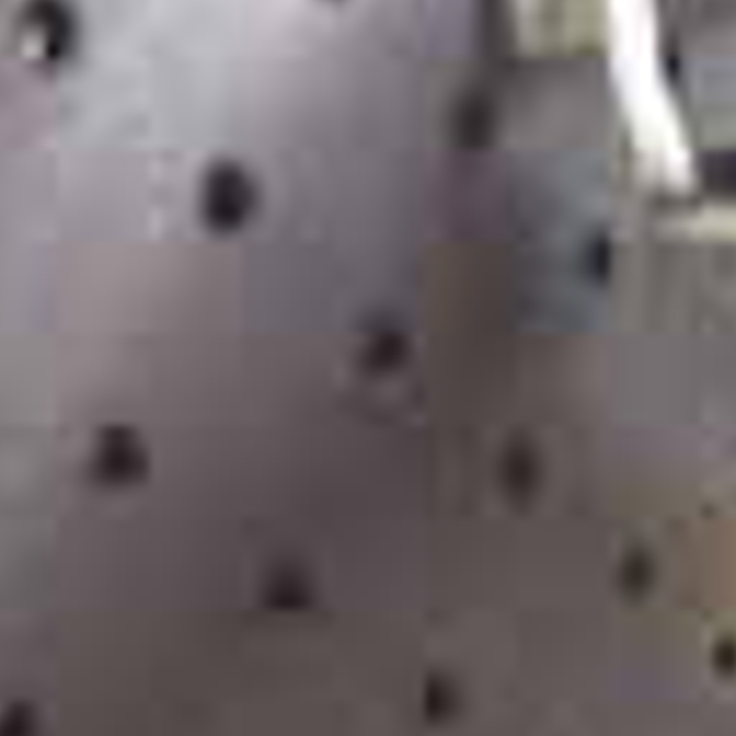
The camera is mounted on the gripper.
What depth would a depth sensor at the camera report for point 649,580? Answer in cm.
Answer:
17.3 centimeters
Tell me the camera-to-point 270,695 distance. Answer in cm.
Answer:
14.1 centimeters
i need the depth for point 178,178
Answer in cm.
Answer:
13.0 centimeters
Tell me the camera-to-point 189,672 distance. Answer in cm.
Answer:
13.5 centimeters
